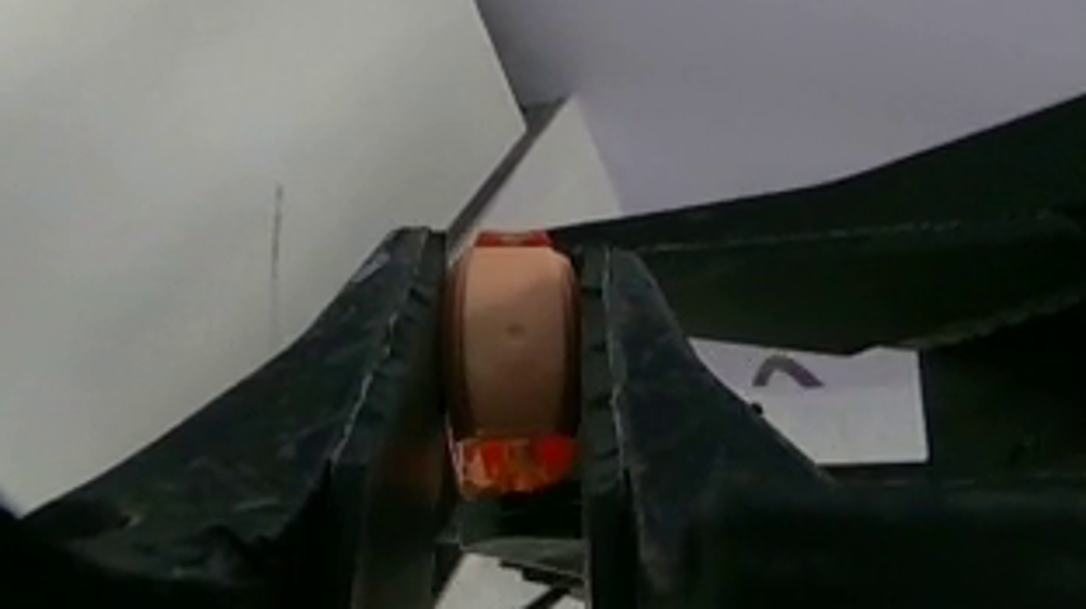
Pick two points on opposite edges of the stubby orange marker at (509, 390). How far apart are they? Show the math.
Physical size ~ 2.6 cm
Edges: (509, 234), (509, 492)
Apparent size = 492 - 234 = 258 px
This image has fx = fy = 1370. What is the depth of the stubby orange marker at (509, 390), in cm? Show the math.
Distance = focal length * physical size / apparent size = 1370 * 2.6 / 258 = 13.8 cm
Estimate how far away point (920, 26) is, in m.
0.75
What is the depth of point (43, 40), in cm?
50.6
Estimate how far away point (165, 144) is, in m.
0.55
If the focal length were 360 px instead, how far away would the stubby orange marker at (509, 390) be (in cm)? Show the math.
Distance = focal length * physical size / apparent size = 360 * 2.6 / 258 = 3.6 cm
